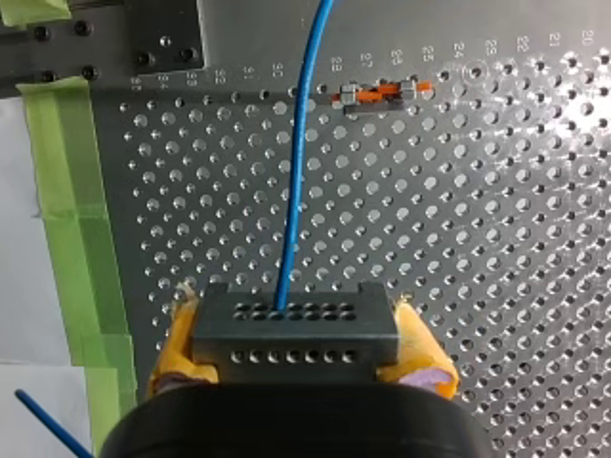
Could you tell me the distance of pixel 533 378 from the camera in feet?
1.394

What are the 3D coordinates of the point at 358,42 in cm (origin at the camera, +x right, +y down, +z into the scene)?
(3.5, -12.3, 38.7)

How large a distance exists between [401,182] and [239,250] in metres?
0.127

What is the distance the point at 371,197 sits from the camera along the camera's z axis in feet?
1.333

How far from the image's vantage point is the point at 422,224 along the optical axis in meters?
0.408

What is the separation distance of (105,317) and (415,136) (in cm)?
26.7

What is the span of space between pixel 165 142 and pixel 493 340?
27.8 centimetres

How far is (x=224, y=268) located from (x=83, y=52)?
18.1 cm

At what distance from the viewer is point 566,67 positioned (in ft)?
1.255

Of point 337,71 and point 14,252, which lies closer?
point 337,71

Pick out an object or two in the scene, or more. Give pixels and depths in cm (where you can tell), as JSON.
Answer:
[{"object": "blue cable", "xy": [298, 163]}, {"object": "clip post", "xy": [379, 92], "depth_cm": 24.0}, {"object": "grey connector block", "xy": [294, 319]}]

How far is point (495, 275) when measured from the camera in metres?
0.412

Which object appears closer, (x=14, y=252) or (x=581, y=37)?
(x=581, y=37)

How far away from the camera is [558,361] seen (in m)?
0.422

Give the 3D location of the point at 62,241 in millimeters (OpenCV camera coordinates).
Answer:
(-184, 9, 428)

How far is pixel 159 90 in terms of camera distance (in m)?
0.402

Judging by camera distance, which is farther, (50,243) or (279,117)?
(50,243)

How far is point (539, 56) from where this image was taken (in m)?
0.382
